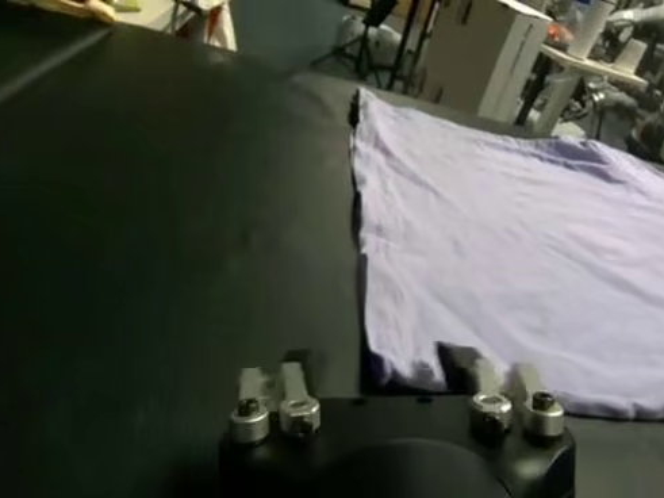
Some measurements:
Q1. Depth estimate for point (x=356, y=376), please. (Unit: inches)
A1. That's 9.0 inches.

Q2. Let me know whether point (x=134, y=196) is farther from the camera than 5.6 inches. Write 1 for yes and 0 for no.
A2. 1

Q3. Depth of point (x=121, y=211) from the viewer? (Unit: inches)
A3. I'd say 11.4 inches.

